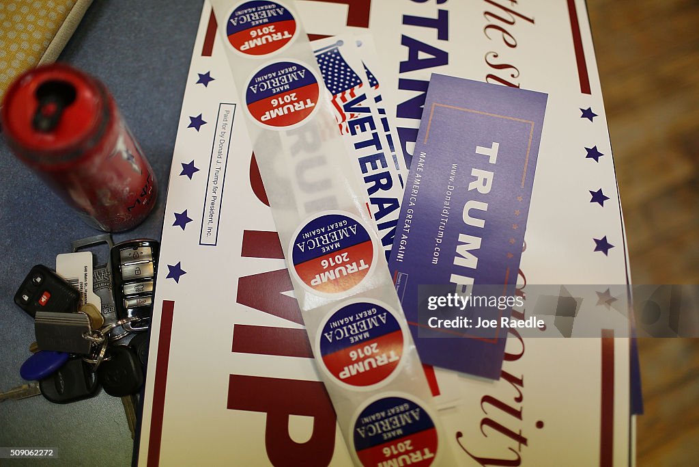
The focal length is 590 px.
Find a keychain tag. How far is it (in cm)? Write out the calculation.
Location: (79, 275)
Edges: (66, 253), (97, 309)
Size in the image = √((97 − 66)² + (309 − 253)²) = 64 px
True size ≈ 5.0 cm
Distance = focal length × true size ÷ size in the image = 590 × 5.0 ÷ 64 = 46.1 cm
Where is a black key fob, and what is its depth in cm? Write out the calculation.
Location: (134, 281)
Edges: (134, 331), (135, 240)
Size in the image = √((135 − 134)² + (331 − 240)²) = 91 px
True size ≈ 7.0 cm
Distance = focal length × true size ÷ size in the image = 590 × 7.0 ÷ 91 = 45.4 cm
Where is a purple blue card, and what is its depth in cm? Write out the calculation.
Location: (466, 212)
Edges: (447, 366), (483, 83)
Size in the image = √((483 − 447)² + (366 − 83)²) = 285 px
True size ≈ 22.5 cm
Distance = focal length × true size ÷ size in the image = 590 × 22.5 ÷ 285 = 46.6 cm
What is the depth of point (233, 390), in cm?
43.6
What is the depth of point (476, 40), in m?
0.505
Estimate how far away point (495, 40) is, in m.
0.506
